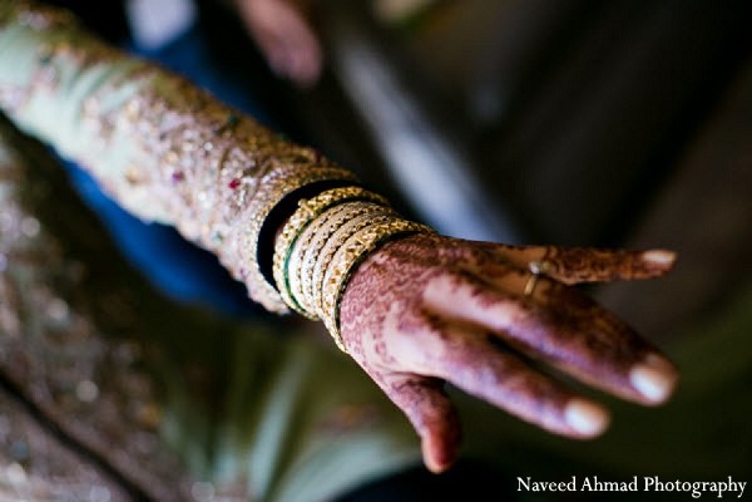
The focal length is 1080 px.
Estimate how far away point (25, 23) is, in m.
0.686
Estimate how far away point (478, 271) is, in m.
0.443
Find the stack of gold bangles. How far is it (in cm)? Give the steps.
Position in the image: (331, 249)
Edge pixels: (288, 305), (374, 193)
Size in pixels = sqrt((374 - 288)^2 + (305 - 193)^2) = 141 px
Actual size: about 6.5 cm
Depth = focal length * actual size / size in pixels = 1080 * 6.5 / 141 = 49.8 cm
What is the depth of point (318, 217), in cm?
50.9
